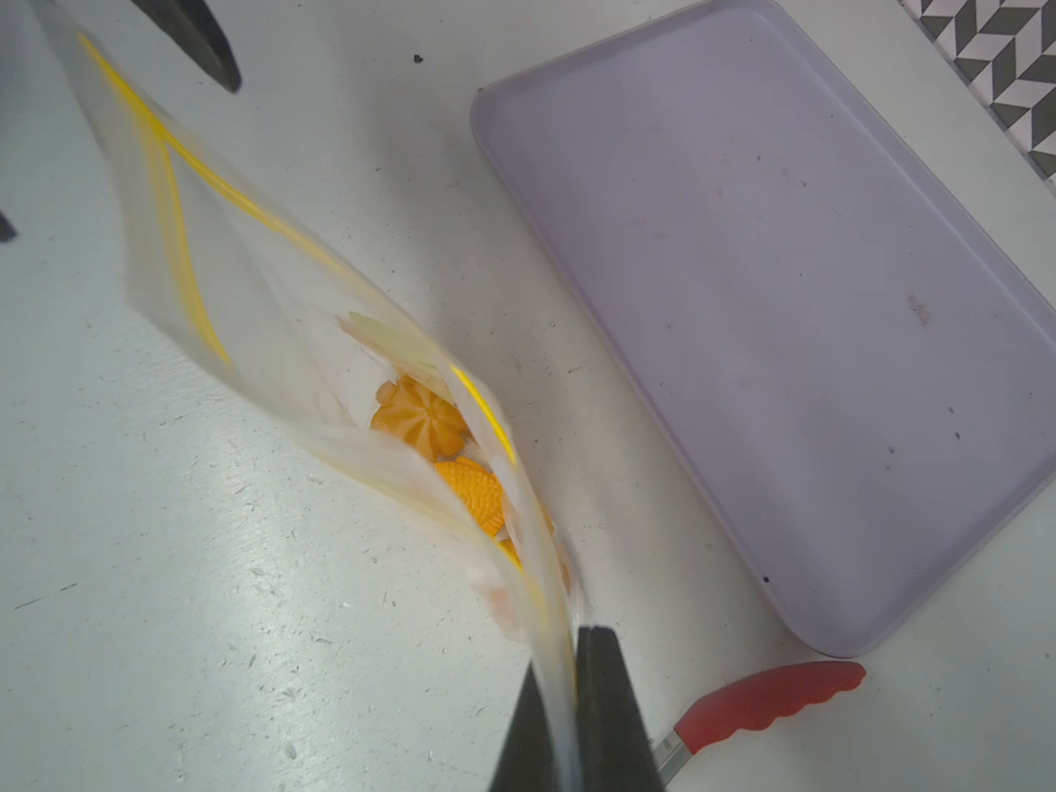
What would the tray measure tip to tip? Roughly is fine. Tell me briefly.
Probably 402 millimetres.
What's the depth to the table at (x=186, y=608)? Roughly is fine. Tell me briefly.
The depth is 229 millimetres.
